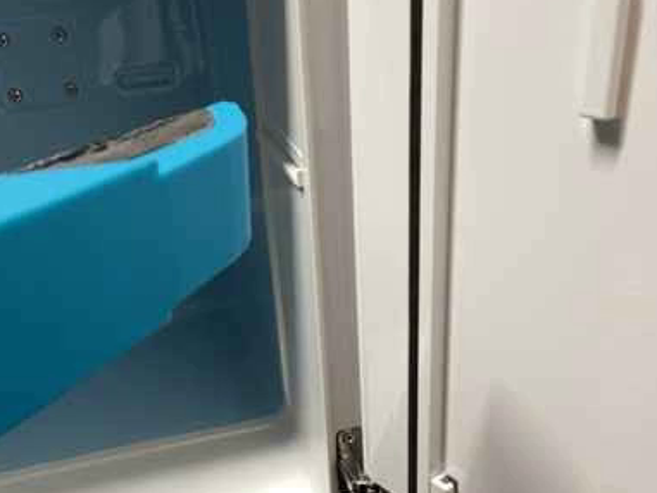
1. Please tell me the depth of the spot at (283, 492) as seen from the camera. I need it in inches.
13.8 inches
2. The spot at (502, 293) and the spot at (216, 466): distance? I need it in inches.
7.9 inches
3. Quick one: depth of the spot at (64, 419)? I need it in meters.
0.401 meters
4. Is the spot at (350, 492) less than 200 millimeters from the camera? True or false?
false
